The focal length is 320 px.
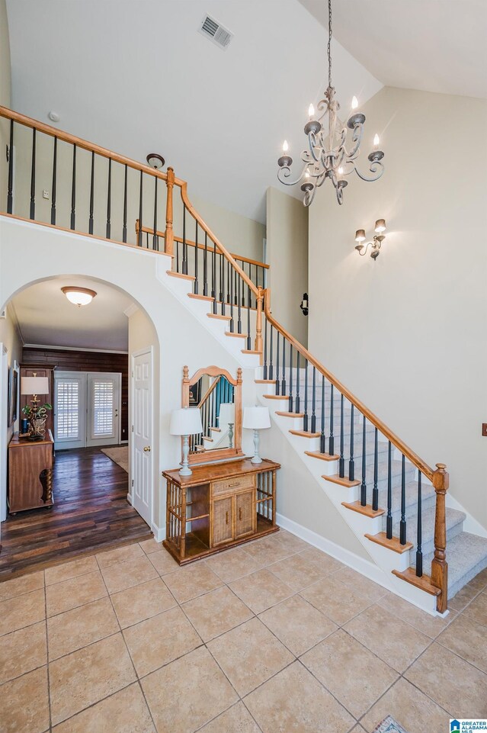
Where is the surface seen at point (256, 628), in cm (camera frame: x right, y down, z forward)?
(8, 171, 209)

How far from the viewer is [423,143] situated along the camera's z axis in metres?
3.70

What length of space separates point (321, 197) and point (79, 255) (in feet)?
12.5

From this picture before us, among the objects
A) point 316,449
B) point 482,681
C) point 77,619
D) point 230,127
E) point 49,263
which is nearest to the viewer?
point 482,681

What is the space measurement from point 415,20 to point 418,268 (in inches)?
88.5

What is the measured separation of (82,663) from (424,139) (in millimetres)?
5564

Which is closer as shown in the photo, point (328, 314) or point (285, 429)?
point (285, 429)

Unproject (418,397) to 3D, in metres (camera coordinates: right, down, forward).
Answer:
(1.99, 0.35, 3.63)

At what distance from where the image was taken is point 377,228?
4.02m

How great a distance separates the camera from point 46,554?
3.02m

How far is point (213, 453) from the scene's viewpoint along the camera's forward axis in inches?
139

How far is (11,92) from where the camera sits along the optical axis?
3927mm

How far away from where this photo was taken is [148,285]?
10.4ft

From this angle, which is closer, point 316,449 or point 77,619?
point 77,619

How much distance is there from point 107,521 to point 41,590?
1.29 metres

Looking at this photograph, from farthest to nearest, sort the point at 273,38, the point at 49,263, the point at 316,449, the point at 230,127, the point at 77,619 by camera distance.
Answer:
the point at 230,127 → the point at 273,38 → the point at 316,449 → the point at 49,263 → the point at 77,619

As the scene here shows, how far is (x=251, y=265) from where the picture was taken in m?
5.94

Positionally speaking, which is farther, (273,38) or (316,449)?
(273,38)

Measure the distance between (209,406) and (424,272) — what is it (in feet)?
9.51

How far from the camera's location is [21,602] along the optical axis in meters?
2.35

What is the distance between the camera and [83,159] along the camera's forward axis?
185 inches

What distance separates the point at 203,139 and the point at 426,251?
3.69m

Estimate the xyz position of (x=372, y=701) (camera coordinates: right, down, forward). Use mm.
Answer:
(653, 1694, 1624)
